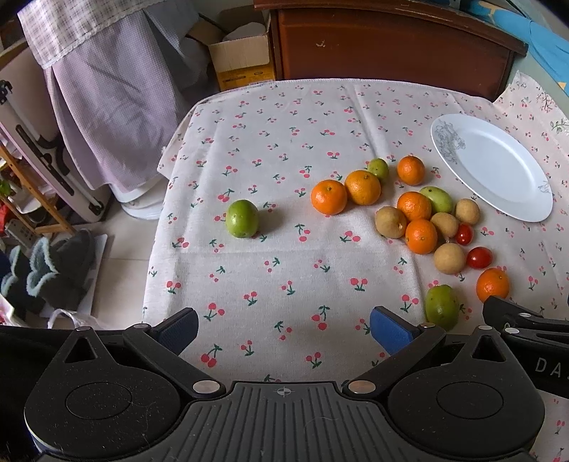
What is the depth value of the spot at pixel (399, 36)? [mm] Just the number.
297
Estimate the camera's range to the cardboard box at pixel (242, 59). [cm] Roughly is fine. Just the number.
45
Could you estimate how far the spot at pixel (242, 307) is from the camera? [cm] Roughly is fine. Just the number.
20
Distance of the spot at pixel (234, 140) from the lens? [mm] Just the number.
314
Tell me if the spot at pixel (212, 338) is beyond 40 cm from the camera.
nope
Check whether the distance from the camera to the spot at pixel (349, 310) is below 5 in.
nope
